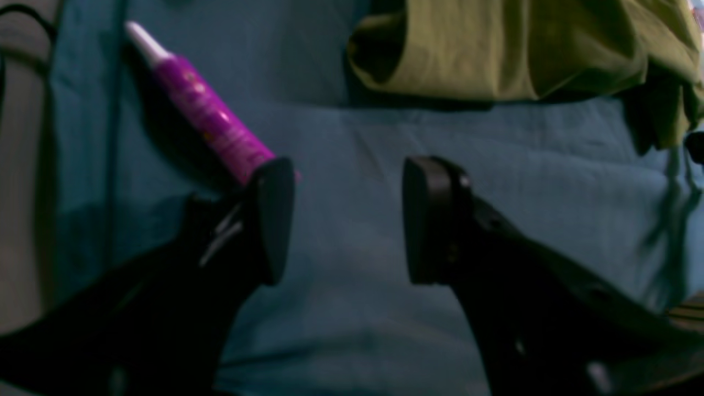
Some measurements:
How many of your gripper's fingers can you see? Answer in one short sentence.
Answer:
I can see two gripper fingers.
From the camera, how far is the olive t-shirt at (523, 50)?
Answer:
about 0.194 m
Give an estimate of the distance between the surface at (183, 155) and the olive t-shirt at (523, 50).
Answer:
about 0.210 m
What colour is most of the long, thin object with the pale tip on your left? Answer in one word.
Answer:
Purple
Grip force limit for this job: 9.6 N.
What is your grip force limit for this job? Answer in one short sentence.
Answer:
My grip force limit for this job is 9.6 N.
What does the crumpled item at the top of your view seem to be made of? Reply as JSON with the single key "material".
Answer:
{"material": "fabric"}
